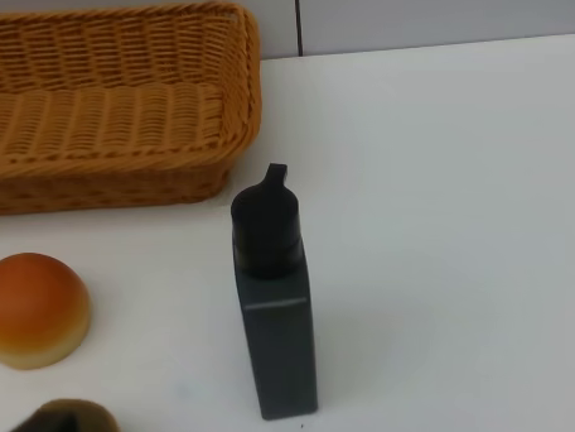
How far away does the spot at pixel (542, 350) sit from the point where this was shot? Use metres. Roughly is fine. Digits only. 0.45
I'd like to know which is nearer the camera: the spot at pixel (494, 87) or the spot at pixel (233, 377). spot at pixel (233, 377)
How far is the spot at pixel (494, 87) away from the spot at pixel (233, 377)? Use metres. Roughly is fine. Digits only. 0.35
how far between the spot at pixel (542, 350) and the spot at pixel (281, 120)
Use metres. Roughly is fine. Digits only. 0.29
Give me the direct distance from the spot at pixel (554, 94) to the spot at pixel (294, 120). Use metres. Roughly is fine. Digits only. 0.22
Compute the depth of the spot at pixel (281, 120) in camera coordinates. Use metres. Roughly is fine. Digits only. 0.63
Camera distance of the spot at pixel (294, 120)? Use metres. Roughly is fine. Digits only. 0.63
